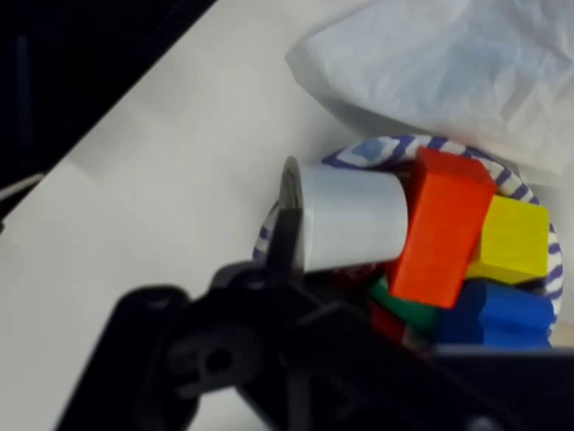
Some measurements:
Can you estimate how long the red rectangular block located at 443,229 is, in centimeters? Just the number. 6
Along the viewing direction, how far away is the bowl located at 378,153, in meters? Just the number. 0.22
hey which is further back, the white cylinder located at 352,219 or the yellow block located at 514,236 yellow block
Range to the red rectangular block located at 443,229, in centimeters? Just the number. 21
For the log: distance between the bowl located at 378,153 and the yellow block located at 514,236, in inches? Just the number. 3
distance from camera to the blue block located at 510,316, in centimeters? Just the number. 22
